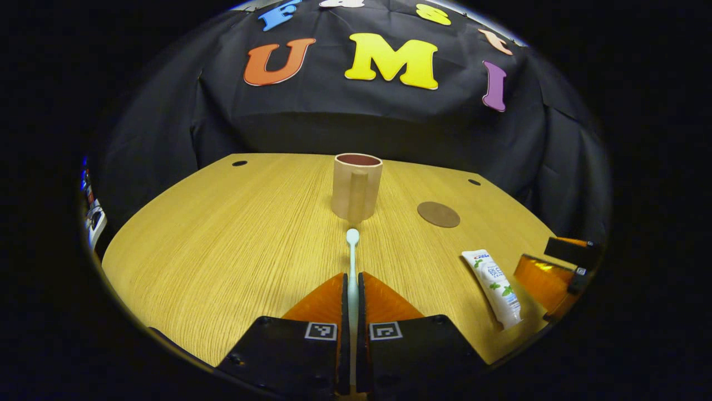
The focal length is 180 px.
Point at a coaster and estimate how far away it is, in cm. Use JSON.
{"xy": [438, 215], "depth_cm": 31.1}
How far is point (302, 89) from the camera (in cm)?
46.7
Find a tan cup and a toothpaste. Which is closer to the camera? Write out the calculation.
Tan cup: at (357, 167), depth ≈ 22.5 cm
Toothpaste: at (478, 260), depth ≈ 18.6 cm
Comparison: 18.6 < 22.5
Closer to the camera: toothpaste
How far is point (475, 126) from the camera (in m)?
0.519
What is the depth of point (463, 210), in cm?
33.8
